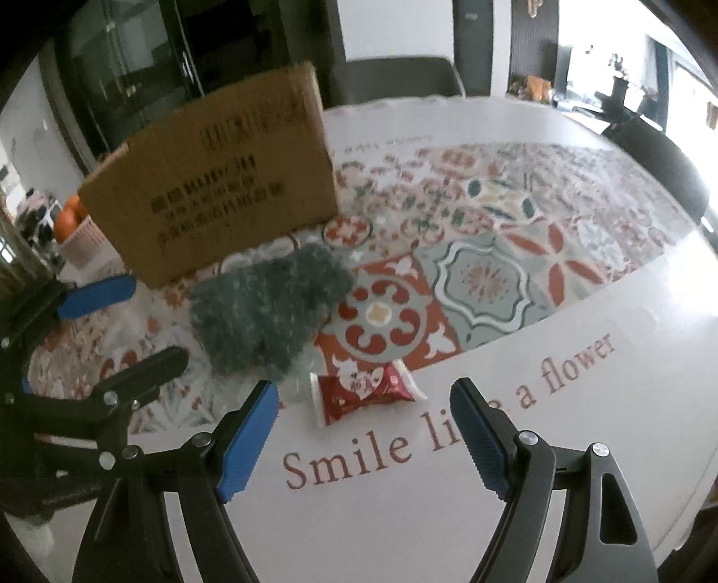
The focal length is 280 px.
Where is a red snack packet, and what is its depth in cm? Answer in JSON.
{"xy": [390, 383], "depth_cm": 15.7}
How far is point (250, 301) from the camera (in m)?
0.192
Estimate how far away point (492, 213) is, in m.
0.255
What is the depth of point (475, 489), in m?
0.131
